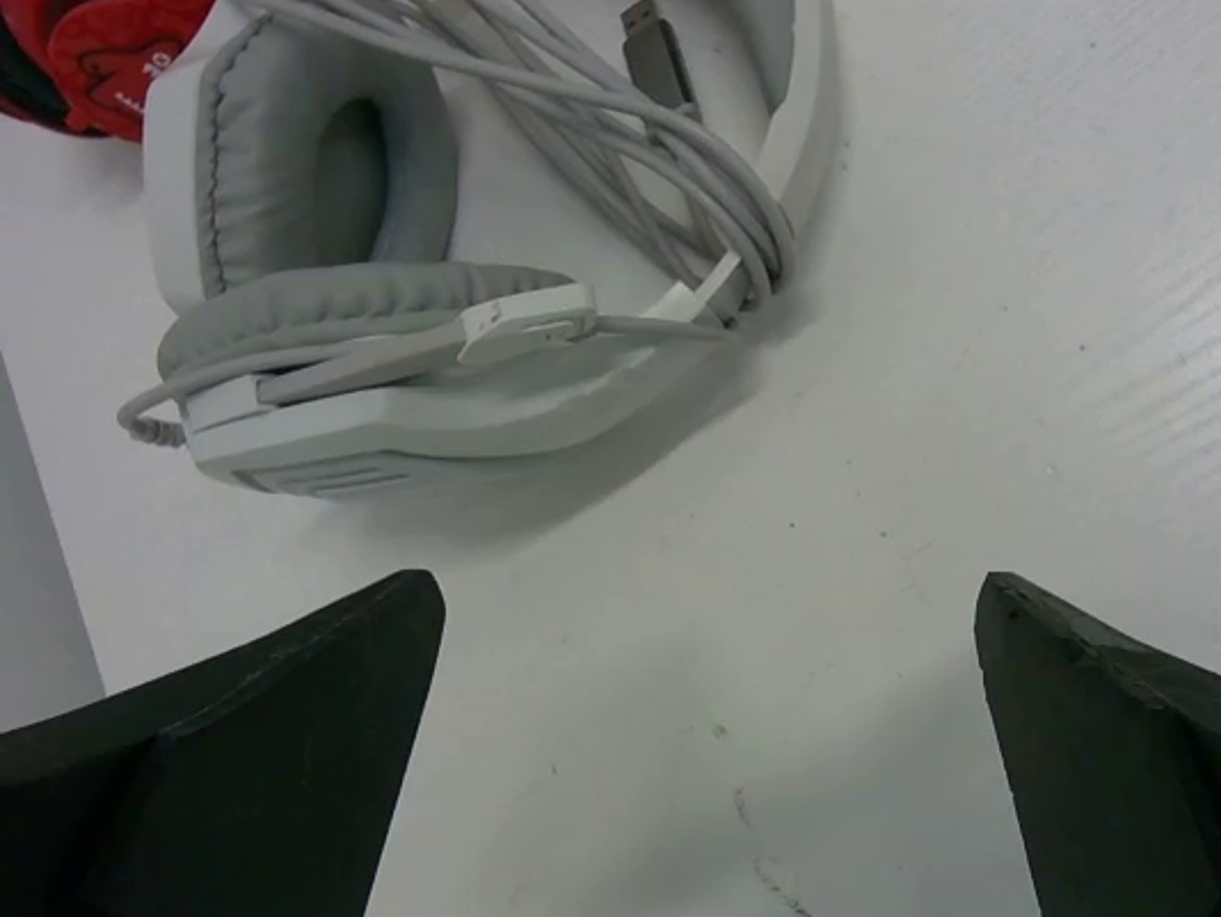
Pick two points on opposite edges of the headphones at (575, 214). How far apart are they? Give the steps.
True size ≈ 17.8 cm
Endpoints: (149, 214), (808, 214)
Apparent size = 808 − 149 = 659 px
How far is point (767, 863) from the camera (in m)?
0.252
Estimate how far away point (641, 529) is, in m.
0.273
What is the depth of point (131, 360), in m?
0.388
